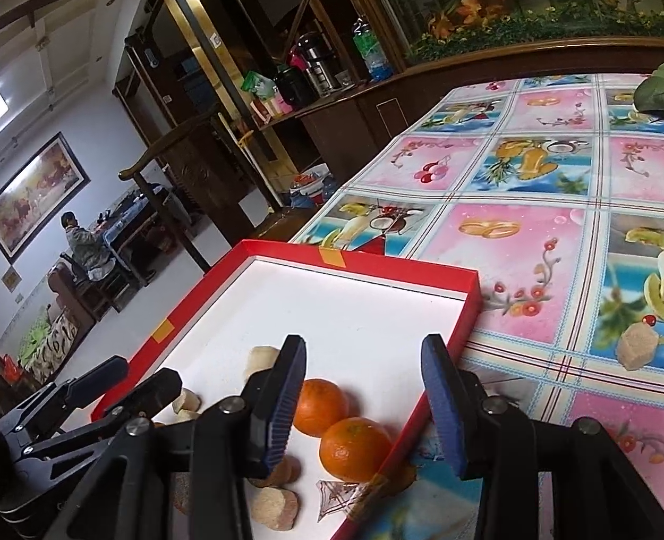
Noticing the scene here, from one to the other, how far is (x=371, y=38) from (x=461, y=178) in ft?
4.057

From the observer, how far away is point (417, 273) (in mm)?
211

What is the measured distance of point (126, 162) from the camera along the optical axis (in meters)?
4.094

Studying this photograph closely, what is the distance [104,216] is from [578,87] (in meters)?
4.717

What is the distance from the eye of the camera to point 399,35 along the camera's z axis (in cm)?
114.8

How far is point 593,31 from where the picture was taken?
615 mm

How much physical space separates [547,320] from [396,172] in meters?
0.273

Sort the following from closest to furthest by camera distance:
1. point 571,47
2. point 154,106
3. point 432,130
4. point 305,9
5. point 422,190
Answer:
point 422,190, point 432,130, point 571,47, point 305,9, point 154,106

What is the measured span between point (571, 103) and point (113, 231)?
379.3 centimetres

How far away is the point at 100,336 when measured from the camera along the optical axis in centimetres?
290.9

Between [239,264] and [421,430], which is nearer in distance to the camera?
[421,430]

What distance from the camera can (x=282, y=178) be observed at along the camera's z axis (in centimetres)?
221.2

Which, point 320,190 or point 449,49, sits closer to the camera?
point 449,49

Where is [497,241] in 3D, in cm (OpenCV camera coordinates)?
(12.5, -2.1, 22.5)

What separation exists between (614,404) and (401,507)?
4.54 inches

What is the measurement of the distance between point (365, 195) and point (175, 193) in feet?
13.639

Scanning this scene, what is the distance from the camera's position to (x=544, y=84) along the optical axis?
372 millimetres

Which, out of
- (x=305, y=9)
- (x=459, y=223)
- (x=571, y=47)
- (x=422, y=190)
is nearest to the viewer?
(x=459, y=223)

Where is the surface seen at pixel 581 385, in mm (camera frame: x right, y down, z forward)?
(123, 59, 120)

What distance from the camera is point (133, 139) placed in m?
4.076

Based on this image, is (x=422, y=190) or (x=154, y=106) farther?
(x=154, y=106)

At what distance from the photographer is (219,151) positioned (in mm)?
3020

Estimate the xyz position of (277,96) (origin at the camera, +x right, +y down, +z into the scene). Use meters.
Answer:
(-0.330, -0.974, 1.655)
